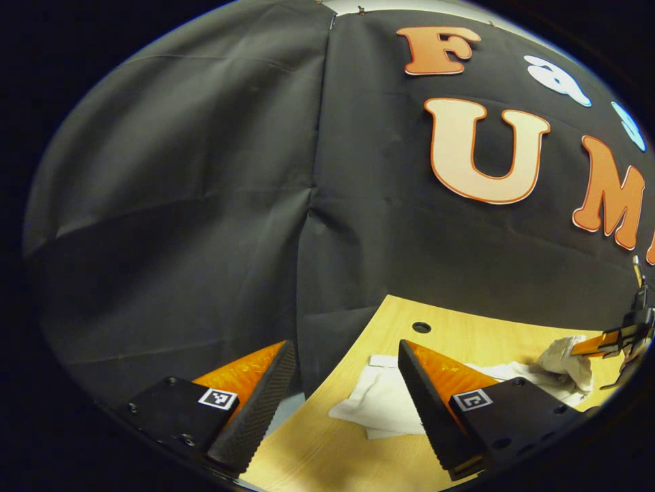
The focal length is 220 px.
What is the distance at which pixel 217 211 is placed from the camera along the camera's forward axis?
17.39 inches

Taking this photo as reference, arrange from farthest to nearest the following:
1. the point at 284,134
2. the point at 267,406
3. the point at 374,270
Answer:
the point at 374,270
the point at 284,134
the point at 267,406

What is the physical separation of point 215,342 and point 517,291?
878 millimetres

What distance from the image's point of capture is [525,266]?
426mm

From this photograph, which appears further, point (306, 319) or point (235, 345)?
point (306, 319)

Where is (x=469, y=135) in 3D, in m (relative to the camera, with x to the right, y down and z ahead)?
(0.352, -0.326, 0.403)

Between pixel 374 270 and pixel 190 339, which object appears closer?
pixel 190 339

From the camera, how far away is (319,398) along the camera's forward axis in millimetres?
293

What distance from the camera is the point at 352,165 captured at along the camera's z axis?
568mm

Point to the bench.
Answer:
[334, 451]

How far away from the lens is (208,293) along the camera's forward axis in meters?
0.451

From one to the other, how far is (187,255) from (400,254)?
0.569 metres

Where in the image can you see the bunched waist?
(563, 359)

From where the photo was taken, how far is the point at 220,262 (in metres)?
0.466

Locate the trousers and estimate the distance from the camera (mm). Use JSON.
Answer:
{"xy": [382, 404], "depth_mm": 270}

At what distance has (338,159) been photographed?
573 millimetres

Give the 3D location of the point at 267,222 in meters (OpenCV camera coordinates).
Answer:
(-0.154, -0.068, 0.539)

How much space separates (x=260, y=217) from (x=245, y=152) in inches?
7.34

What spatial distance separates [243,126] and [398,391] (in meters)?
0.714

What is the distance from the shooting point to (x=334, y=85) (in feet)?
1.653
